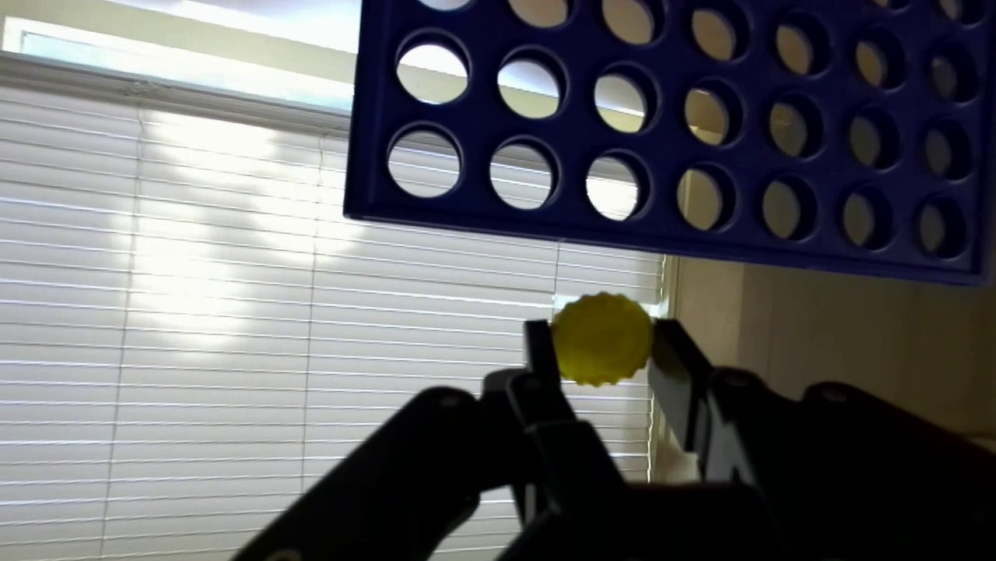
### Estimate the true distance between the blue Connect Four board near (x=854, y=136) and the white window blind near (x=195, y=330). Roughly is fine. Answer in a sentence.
I get 68 centimeters.

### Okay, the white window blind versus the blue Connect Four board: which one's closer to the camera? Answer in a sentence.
It's the blue Connect Four board.

